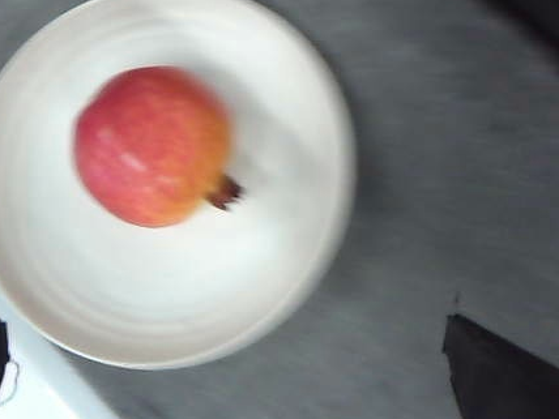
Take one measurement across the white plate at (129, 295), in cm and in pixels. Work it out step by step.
Physical size ≈ 20.2 cm
Edges: (47, 25), (276, 324)
Size in the image = sqrt((276 - 47)^2 + (324 - 25)^2) = 377 px
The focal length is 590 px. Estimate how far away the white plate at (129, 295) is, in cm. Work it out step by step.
Depth = focal length * physical size / size in the image = 590 * 20.2 / 377 = 31.6 cm
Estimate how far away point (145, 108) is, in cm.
27.5
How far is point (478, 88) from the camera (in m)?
0.318
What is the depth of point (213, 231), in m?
0.326
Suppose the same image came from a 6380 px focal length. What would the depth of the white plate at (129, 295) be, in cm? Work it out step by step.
Depth = focal length * physical size / size in the image = 6380 * 20.2 / 377 = 341.8 cm
